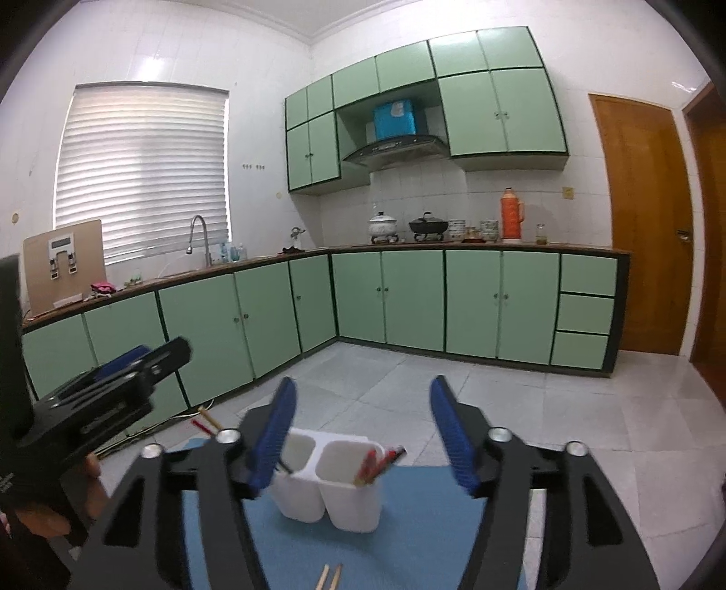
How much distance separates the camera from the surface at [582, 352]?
1.30 metres.
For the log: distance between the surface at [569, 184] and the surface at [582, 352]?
1.22 metres.
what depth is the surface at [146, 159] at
1.30 metres.
